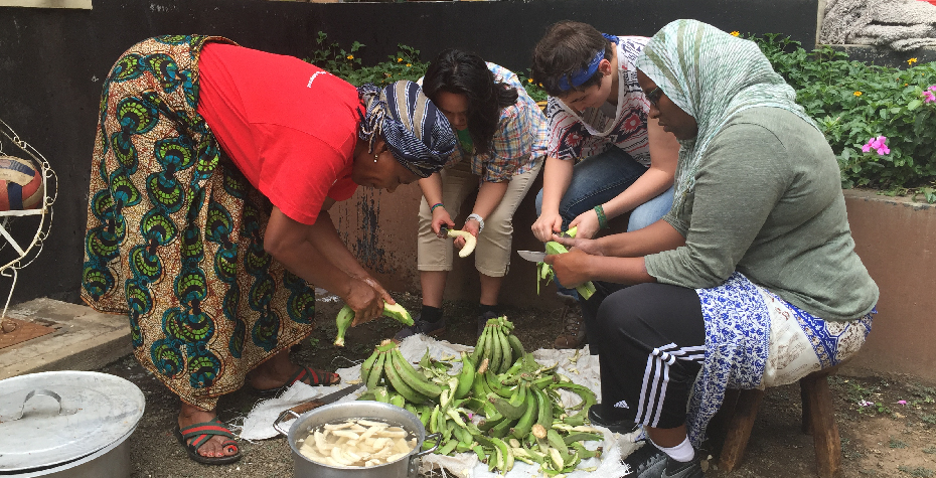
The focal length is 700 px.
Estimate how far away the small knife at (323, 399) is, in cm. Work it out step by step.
Edges: (292, 410), (363, 385)
Actual size across the line of sight ~ 35.4 cm
Apparent size = sqrt((363 - 292)**2 + (410 - 385)**2) = 75 px
Depth = focal length * actual size / apparent size = 700 * 35.4 / 75 = 330.4 cm
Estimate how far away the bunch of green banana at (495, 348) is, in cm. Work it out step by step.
Edges: (499, 316), (499, 373)
Actual size across the line of sight ~ 27.7 cm
Apparent size = 373 - 316 = 57 px
Depth = focal length * actual size / apparent size = 700 * 27.7 / 57 = 340.2 cm
